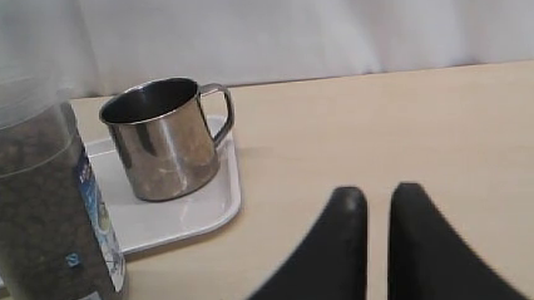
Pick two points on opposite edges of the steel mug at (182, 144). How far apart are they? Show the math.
True size ≈ 11.6 cm
Endpoints: (154, 80), (201, 186)
Size in pixels = √((201 - 154)² + (186 - 80)²) = 116 px
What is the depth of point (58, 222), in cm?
38.6
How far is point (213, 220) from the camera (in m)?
0.518
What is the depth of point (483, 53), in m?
0.765
